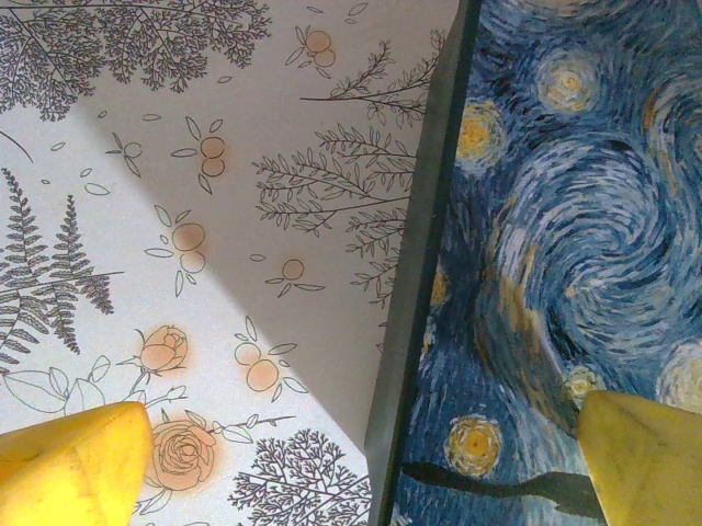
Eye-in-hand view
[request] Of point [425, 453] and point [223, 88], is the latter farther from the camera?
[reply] yes
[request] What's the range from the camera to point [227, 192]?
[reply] 170 mm
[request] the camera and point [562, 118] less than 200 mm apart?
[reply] yes
